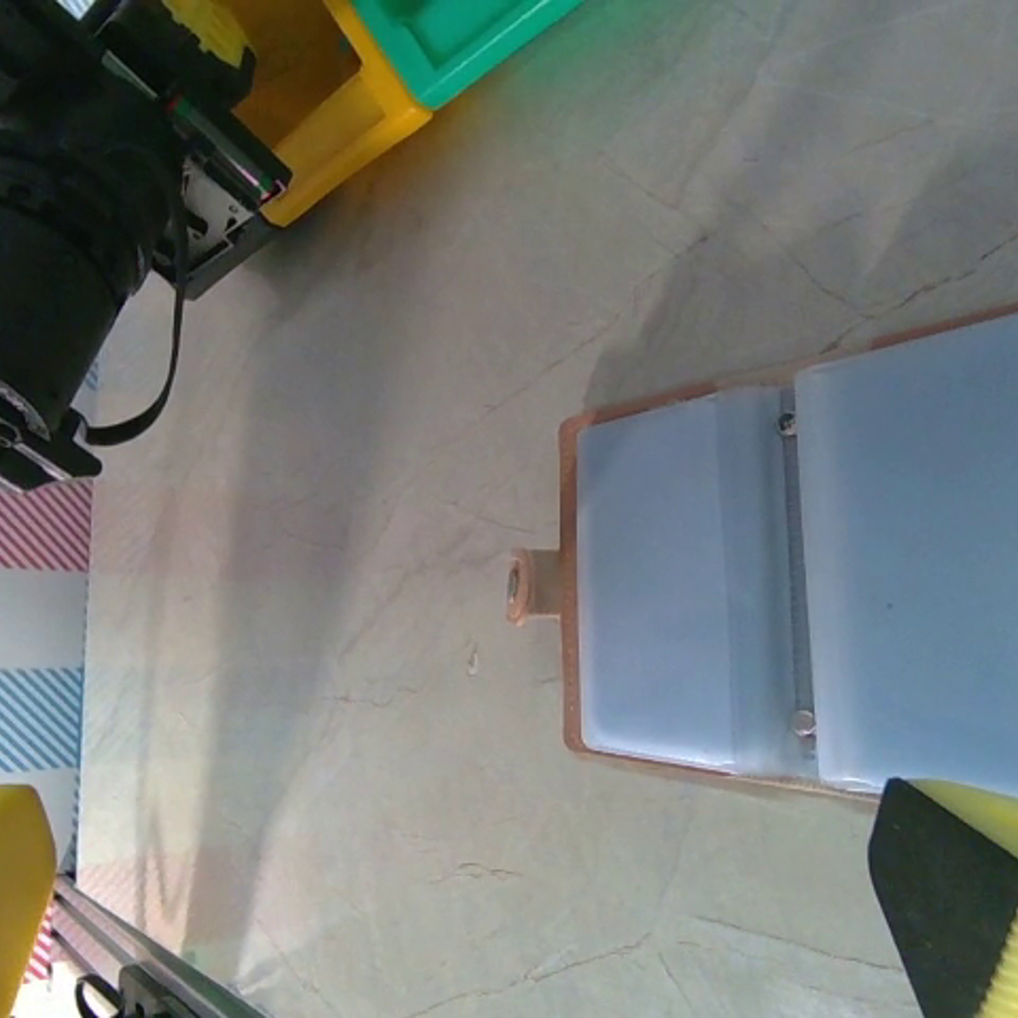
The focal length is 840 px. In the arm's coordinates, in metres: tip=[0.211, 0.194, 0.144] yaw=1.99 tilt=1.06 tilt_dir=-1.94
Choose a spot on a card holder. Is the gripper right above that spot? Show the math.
Card holder: pixel (862, 594)
Going straight down, the gripper lands at: (935, 760)
Offset right in the picture ≈ -0.011 m
Offset up in the picture ≈ 0.034 m
Picture right, in the arm's axes = (cos(yaw), sin(yaw)) = (cos(1.99), sin(1.99)) = (-0.407, 0.913)
Picture up, in the arm's axes = (-sin(yaw), cos(yaw)) = (-0.913, -0.407)
Move = offset right × picture right + offset up × picture up = -0.011 × (-0.407, 0.913) + 0.034 × (-0.913, -0.407) = (-0.027, -0.024) m
Target = tip + move = (0.211, 0.194) + (-0.027, -0.024) = (0.184, 0.170) m
Length of the move = √((-0.027)² + (-0.024)²) = 0.036 m
Lined up (within 0.02 m)? 0.036 ≥ 0.02, so no
